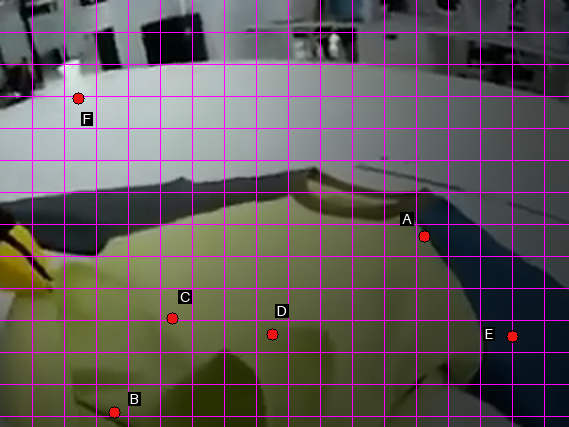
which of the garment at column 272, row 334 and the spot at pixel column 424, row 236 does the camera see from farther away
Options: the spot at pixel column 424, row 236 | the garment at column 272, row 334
the spot at pixel column 424, row 236
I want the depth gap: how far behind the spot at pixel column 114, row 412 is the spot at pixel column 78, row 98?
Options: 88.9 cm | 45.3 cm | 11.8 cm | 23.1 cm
88.9 cm
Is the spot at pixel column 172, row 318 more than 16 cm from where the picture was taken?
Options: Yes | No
Yes
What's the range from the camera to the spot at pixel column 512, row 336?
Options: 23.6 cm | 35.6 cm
23.6 cm
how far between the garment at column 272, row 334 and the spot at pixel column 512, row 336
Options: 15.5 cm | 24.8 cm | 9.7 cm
15.5 cm
